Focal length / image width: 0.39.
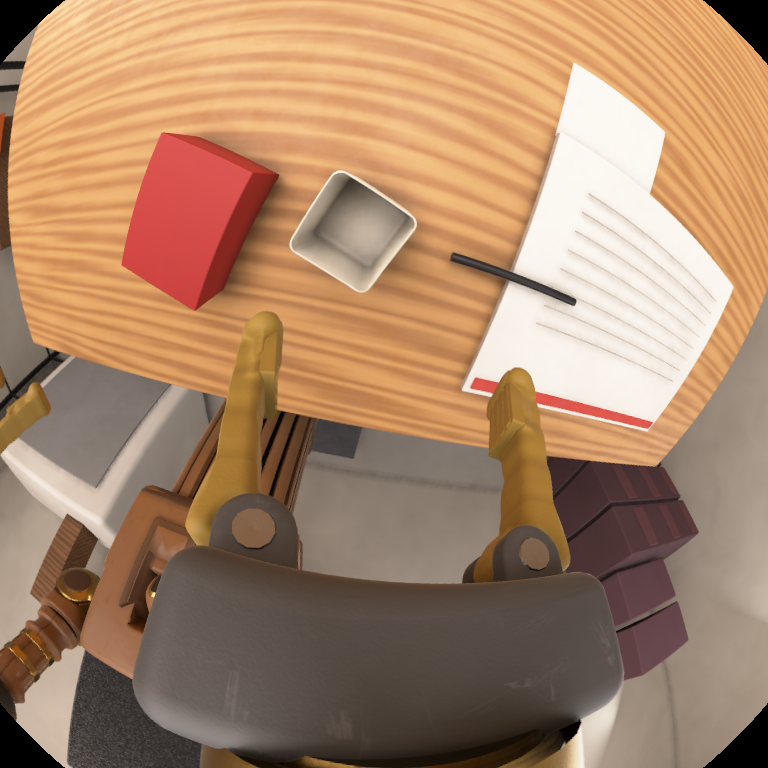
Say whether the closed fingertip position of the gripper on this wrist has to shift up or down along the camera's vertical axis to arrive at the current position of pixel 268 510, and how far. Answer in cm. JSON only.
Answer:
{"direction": "down", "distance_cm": 3.5}

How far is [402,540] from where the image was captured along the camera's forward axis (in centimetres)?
150.8

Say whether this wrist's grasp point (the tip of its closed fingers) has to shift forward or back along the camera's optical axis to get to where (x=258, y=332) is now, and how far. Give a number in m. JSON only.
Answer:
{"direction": "back", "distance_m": 0.027}

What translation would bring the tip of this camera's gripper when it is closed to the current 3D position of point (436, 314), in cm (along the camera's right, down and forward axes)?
(6.7, -8.5, 26.1)

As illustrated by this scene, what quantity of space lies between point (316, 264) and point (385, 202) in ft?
0.421

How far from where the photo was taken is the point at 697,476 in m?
1.205

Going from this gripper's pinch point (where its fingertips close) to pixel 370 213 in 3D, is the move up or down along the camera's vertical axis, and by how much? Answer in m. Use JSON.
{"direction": "up", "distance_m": 0.193}

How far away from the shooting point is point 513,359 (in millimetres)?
420

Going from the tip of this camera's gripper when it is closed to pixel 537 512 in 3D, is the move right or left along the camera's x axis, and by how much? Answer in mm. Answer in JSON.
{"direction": "right", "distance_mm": 39}

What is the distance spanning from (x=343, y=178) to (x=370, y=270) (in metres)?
0.115

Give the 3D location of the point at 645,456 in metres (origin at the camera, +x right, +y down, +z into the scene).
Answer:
(0.720, 0.200, 0.591)

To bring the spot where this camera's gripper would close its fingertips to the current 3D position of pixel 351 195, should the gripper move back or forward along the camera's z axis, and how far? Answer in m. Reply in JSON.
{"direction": "forward", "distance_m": 0.169}

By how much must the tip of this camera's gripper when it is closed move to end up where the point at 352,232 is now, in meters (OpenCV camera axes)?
(-0.043, -0.175, 0.197)

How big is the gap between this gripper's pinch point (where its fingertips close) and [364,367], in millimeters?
317

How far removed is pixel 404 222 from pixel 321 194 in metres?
0.126

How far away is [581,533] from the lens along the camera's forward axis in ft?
3.954

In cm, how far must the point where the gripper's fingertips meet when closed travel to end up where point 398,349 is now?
29.8

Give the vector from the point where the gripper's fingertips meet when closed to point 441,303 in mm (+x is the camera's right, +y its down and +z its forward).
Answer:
(72, -98, 251)

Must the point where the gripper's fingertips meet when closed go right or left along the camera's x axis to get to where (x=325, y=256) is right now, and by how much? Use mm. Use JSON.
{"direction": "left", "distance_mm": 66}

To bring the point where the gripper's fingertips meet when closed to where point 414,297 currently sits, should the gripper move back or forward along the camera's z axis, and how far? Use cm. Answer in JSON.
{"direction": "forward", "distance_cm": 24.8}
